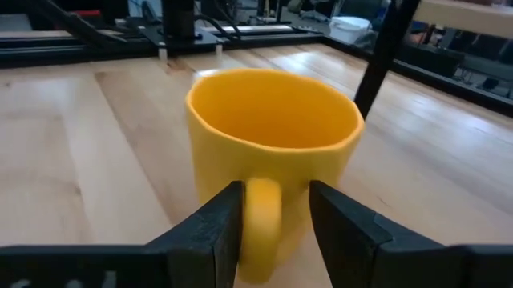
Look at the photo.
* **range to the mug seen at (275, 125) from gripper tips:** 8 centimetres
